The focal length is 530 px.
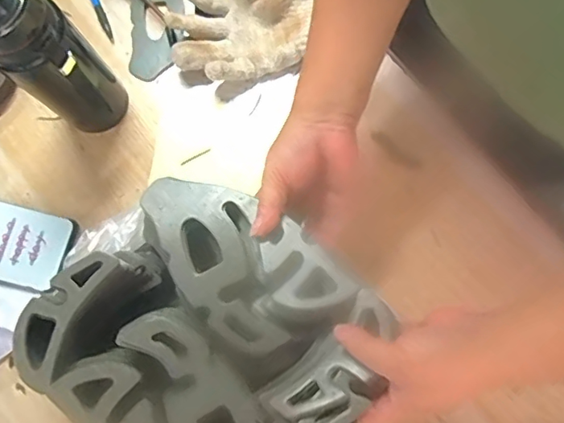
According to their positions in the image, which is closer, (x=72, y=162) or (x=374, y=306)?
(x=374, y=306)

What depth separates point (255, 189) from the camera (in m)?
0.571

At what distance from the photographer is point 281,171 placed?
435 mm

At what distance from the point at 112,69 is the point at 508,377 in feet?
1.662

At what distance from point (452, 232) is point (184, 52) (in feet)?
1.190

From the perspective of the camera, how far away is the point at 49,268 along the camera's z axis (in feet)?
1.845

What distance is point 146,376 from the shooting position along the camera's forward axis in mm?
412

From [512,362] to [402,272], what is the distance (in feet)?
0.808

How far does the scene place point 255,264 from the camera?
1.450 ft

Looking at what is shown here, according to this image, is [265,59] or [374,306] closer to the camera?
[374,306]

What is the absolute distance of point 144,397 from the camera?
16.26 inches

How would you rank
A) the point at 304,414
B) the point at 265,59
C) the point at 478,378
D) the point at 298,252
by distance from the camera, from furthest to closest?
1. the point at 265,59
2. the point at 298,252
3. the point at 304,414
4. the point at 478,378

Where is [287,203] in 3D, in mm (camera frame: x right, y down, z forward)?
(5, -7, 441)

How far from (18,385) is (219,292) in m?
0.278

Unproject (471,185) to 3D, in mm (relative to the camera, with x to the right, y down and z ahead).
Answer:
(220, -31, 611)

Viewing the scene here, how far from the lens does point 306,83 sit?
1.392 feet

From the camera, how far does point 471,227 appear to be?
609 mm

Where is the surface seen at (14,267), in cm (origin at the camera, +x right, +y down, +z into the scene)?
(-28.2, 5.9, 56.6)

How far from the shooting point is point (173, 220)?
0.460 metres

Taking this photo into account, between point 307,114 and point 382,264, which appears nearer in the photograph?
point 307,114

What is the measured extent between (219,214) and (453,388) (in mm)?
228

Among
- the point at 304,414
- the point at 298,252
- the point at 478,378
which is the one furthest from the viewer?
the point at 298,252

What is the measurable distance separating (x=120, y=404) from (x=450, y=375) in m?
0.245
